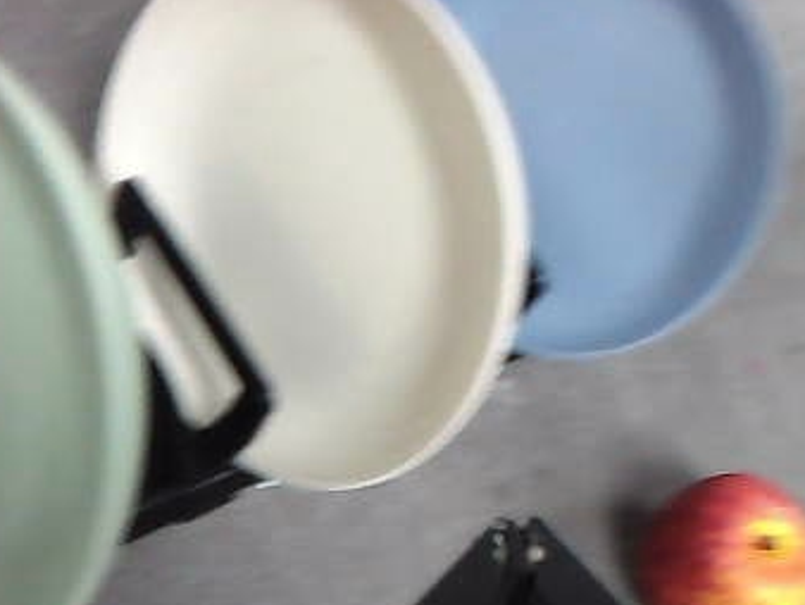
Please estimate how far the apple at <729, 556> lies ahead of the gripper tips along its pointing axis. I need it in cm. 29 cm.
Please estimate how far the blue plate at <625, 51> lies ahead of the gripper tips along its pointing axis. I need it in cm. 40 cm.
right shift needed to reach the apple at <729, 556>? Yes.
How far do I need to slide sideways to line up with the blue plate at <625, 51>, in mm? Right by 49 mm.
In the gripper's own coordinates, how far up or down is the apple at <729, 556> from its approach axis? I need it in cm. Down by 18 cm.
